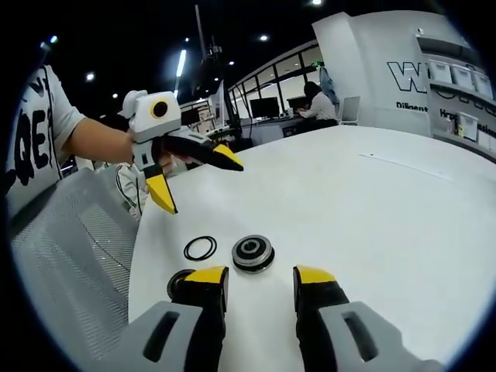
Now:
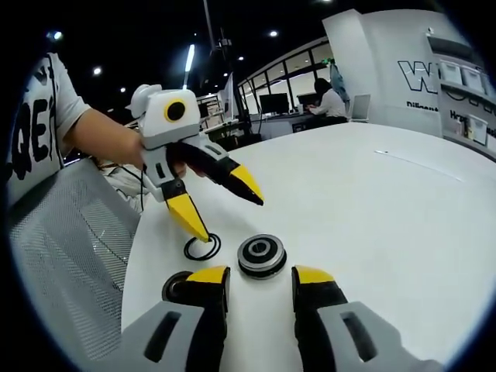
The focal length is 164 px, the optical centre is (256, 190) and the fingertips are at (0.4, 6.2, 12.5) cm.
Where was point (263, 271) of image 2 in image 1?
[254, 266]
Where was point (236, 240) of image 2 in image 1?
[230, 240]
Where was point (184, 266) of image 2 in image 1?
[185, 266]
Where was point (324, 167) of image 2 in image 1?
[312, 172]
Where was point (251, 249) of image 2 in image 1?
[243, 248]
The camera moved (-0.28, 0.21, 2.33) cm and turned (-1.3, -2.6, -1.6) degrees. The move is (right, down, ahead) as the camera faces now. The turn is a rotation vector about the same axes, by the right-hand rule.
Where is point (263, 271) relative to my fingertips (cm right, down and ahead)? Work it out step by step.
In image 1: (254, 266)
Lens distortion: small
With the camera's turn undone = (254, 266) rotated by (1.3, 2.6, 1.6) degrees = (259, 262)
Parallax in y = 262 − 271 = -9 px, too small to triangulate
Depth ≈ 12.7 cm
Right of the camera ≈ 0.6 cm
Down from the camera ≈ 6.8 cm
Offset = (right, down, depth) − fingertips = (0.6, 6.8, 12.7) − (0.4, 6.2, 12.5) = (0.2, 0.6, 0.2) cm
Between the fingers? yes
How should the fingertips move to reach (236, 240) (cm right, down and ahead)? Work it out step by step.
In image 1: (230, 240)
Lens distortion: small
With the camera's turn undone = (230, 240) rotated by (1.3, 2.6, 1.6) degrees = (236, 235)
Parallax in y = 235 − 240 = -5 px, too small to triangulate
Depth ≈ 18.5 cm
Right of the camera ≈ -2.3 cm
Down from the camera ≈ 5.8 cm
Offset = (right, down, depth) − fingertips = (-2.3, 5.8, 18.5) − (0.4, 6.2, 12.5) = (-2.7, -0.4, 6.0) cm
Between the fingers? no
